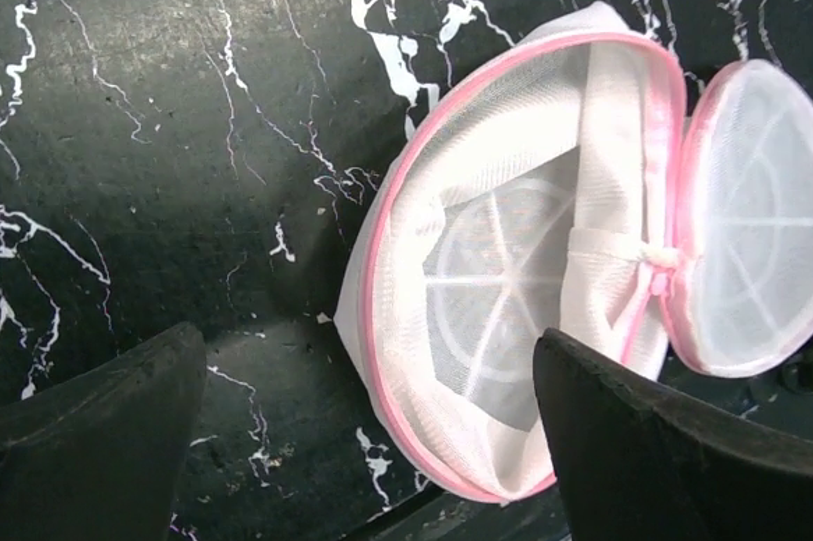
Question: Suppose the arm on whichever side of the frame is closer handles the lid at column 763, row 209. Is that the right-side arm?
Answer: yes

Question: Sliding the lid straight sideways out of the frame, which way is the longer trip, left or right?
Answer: left

